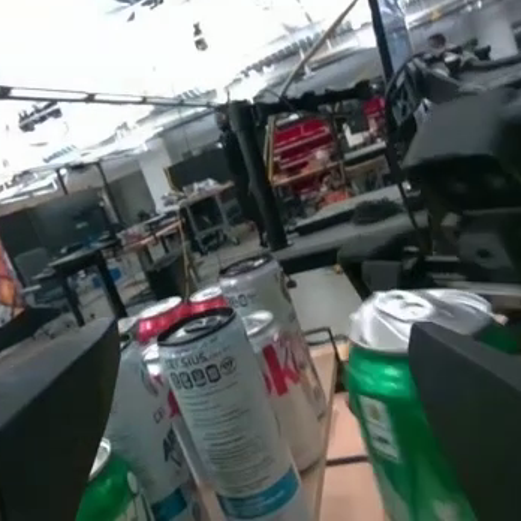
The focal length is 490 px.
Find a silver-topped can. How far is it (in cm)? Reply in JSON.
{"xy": [285, 381], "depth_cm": 36.7}
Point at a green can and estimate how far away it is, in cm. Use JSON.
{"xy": [421, 493], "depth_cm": 17.8}
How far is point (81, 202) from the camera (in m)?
4.49
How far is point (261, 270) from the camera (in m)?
0.42
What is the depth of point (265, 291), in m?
0.42
